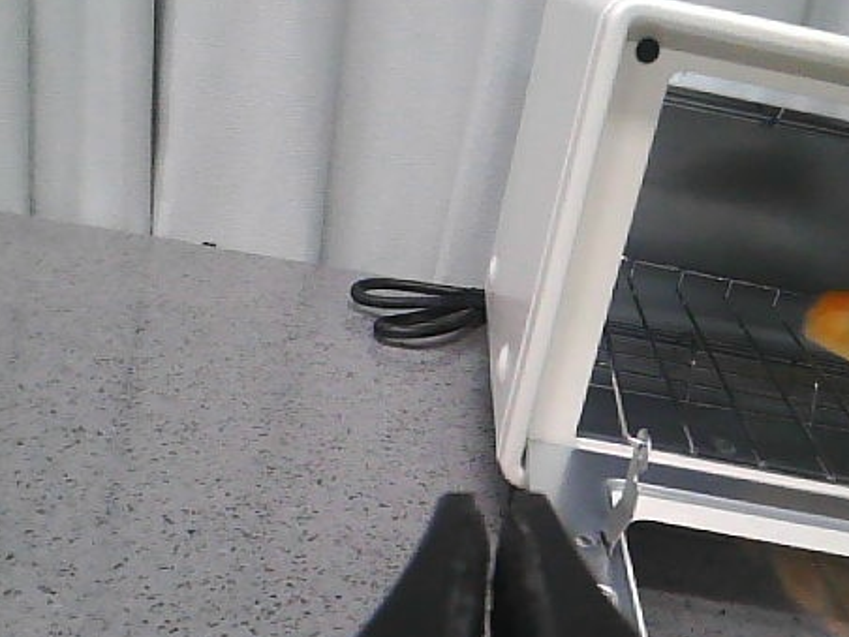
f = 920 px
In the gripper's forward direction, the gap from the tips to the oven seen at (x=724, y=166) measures 41.2cm.
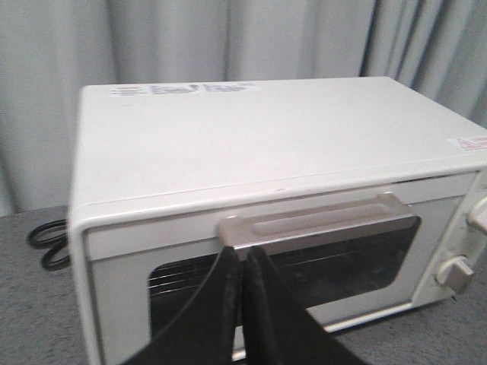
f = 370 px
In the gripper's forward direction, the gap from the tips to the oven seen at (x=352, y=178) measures 14.0cm.
